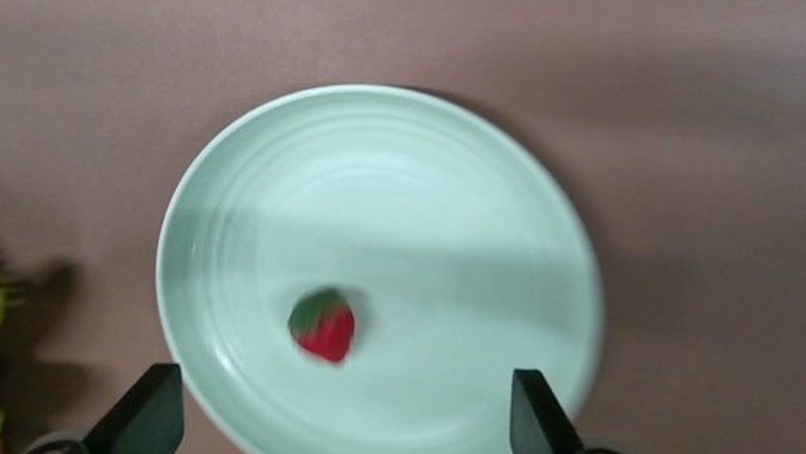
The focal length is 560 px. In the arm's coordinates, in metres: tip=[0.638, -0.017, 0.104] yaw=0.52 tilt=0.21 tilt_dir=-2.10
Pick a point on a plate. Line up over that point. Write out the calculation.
Plate: pixel (422, 198)
Where the gripper would land: (398, 283)
Offset right in the image ~ 0.011 m
Offset up in the image ~ 0.040 m
Image right, in the arm's axes = (cos(yaw), sin(yaw)) = (cos(0.52), sin(0.52)) = (0.868, 0.497)
Image up, in the arm's axes = (-sin(yaw), cos(yaw)) = (-0.497, 0.868)
Move = offset right * image right + offset up * image up = 0.011 * (0.868, 0.497) + 0.040 * (-0.497, 0.868) = (-0.010, 0.040) m
New position = tip + move = (0.638, -0.017) + (-0.010, 0.040) = (0.628, 0.023) m
Distance to move = sqrt((-0.010)**2 + 0.040**2) = 0.041 m
Lined up before moving (within 0.02 m)? 0.041 >= 0.02, so no
